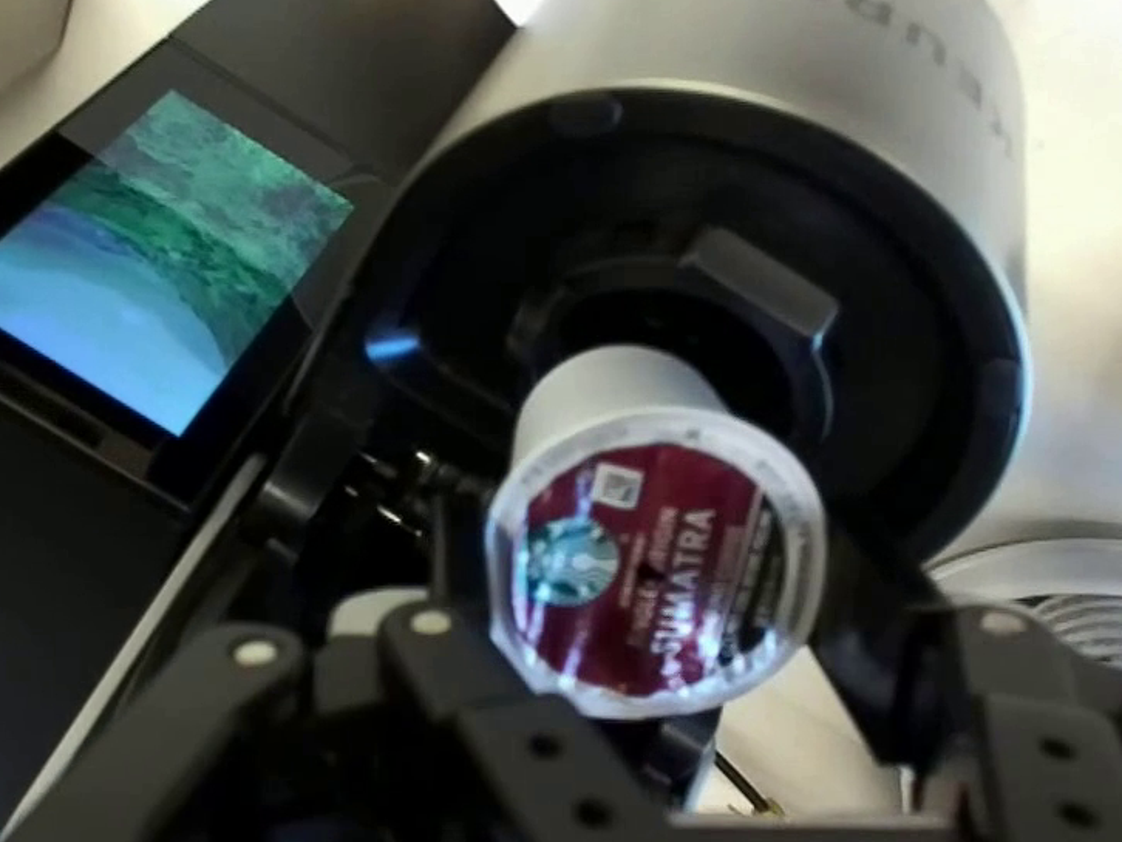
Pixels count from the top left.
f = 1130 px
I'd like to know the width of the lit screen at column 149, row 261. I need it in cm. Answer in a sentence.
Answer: To grasp the lit screen at column 149, row 261, the gripper must open about 5.6 centimeters.
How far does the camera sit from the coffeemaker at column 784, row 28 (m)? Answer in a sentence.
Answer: Seen from the camera, the coffeemaker at column 784, row 28 lies at a depth of 0.182 meters.
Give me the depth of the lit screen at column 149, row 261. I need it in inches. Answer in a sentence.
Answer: In this image, the depth of the lit screen at column 149, row 261 is roughly 10.1 inches.
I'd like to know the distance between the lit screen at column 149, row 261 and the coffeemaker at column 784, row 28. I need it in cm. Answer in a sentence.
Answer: The lit screen at column 149, row 261 and the coffeemaker at column 784, row 28 sit about 14.3 centimeters from each other.
